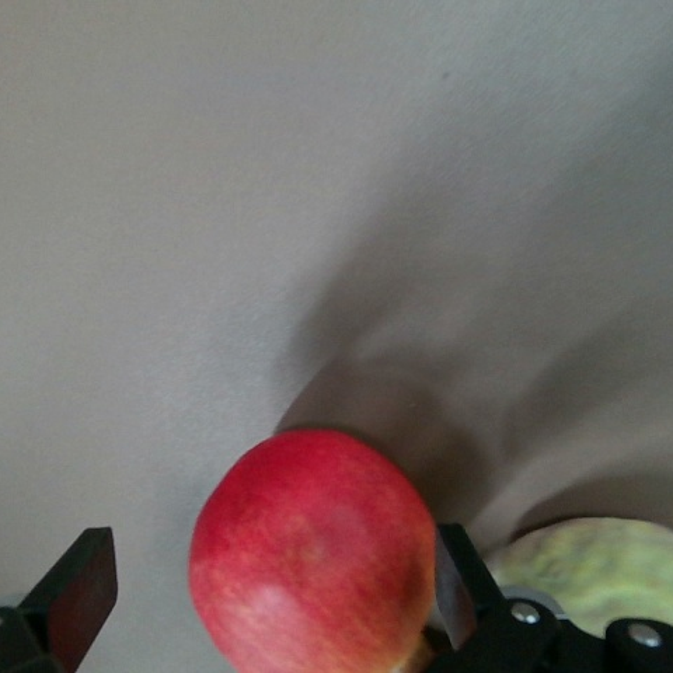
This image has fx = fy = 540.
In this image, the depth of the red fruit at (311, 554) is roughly 142 mm.
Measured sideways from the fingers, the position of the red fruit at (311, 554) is 11 mm right.
